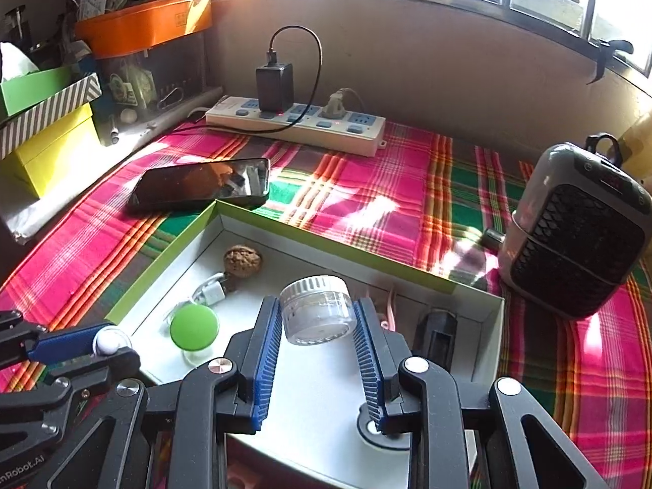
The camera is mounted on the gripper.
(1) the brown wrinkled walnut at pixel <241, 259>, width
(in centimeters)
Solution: Maybe 2.9 centimeters.
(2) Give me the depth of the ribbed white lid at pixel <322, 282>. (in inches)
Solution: Roughly 4.4 inches from the viewpoint.
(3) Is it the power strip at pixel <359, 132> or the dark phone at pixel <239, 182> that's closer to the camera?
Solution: The dark phone, by the look of it.
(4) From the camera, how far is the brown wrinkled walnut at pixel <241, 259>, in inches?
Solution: The depth is 8.8 inches.
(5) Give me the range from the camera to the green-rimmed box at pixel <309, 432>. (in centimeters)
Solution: Roughly 15.8 centimeters.
